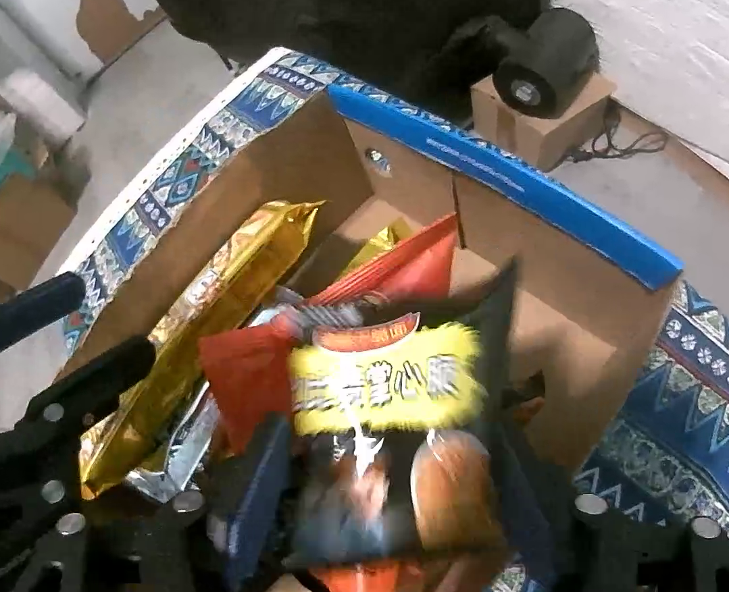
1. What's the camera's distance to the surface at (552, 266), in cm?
Its depth is about 20.7 cm.
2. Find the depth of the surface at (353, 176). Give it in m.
Maybe 0.292 m.
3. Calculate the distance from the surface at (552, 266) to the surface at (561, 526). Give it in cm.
Estimated: 16.8 cm.
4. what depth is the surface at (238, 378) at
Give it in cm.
The surface at (238, 378) sits about 15.0 cm away.
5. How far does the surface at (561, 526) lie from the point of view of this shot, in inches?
Depth: 2.5 in.
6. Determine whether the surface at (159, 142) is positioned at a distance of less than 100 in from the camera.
yep
